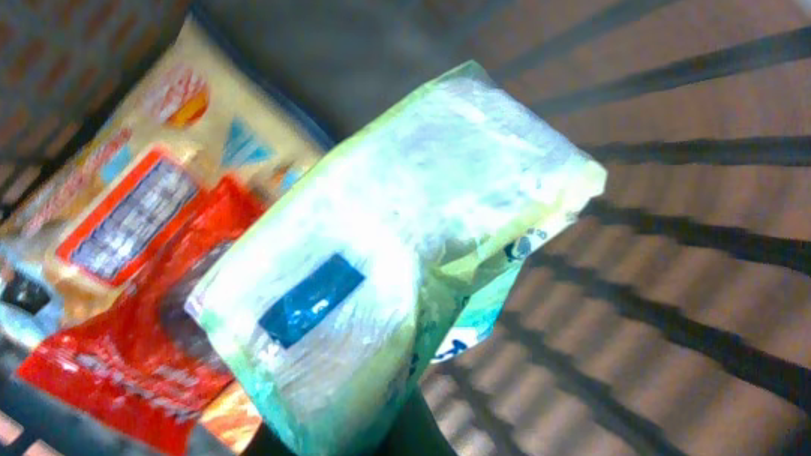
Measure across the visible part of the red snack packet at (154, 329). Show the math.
Actual span ≈ 14.7 cm
Opposite edges: (97, 417), (246, 190)
Apparent span = √((246 - 97)² + (417 - 190)²) = 272 px
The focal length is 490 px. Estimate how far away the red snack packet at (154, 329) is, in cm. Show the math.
Depth = focal length × actual span / apparent span = 490 × 14.7 / 272 = 26.5 cm
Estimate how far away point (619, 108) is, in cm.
23.2
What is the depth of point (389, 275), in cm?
7.1
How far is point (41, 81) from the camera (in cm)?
23.8
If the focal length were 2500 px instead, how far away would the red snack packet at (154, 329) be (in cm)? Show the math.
Depth = focal length × actual span / apparent span = 2500 × 14.7 / 272 = 135.1 cm
